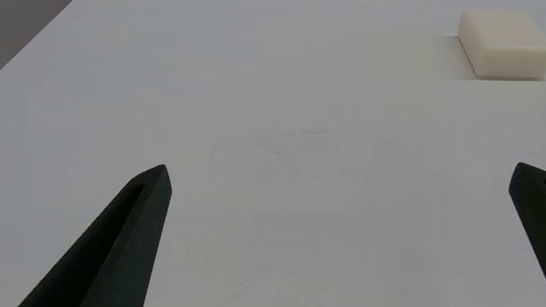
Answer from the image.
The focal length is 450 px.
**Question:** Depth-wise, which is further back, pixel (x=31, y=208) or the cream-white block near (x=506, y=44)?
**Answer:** the cream-white block near (x=506, y=44)

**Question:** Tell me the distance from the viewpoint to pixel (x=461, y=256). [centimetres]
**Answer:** roughly 23.4 centimeters

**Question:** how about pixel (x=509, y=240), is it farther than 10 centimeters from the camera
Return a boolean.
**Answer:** true

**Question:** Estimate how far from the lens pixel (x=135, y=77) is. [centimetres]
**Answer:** roughly 40.6 centimeters

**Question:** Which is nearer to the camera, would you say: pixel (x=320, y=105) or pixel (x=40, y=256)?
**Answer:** pixel (x=40, y=256)

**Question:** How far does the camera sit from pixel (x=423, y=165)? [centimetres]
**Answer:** roughly 29.4 centimeters

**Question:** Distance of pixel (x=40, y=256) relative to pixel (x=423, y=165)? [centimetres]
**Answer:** roughly 23.5 centimeters

